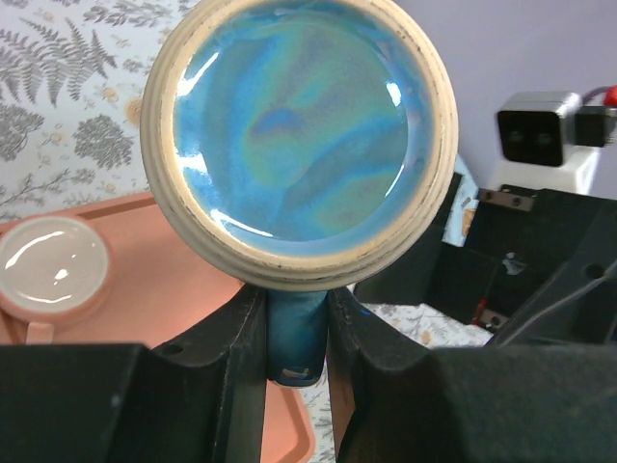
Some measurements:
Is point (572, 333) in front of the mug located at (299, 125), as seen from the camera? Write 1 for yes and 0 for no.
0
